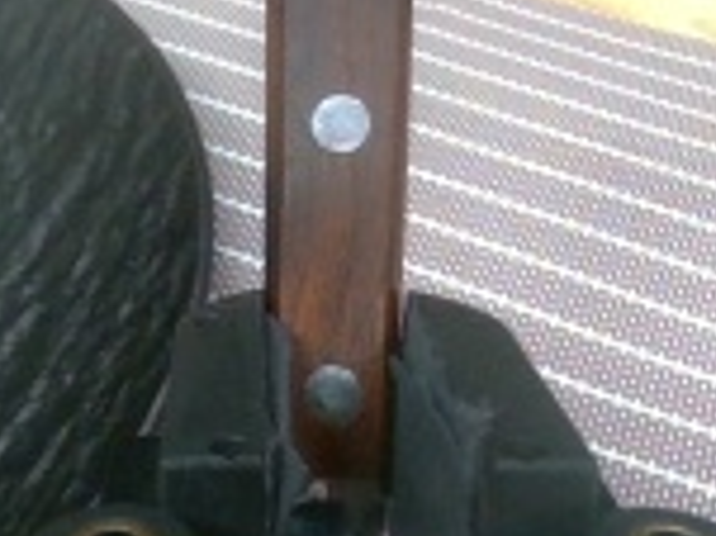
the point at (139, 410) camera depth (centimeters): 18
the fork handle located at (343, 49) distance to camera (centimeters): 9
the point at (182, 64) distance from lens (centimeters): 26
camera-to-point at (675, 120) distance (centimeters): 26
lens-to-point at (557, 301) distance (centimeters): 23
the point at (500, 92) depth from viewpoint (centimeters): 27
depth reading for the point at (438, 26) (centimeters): 28
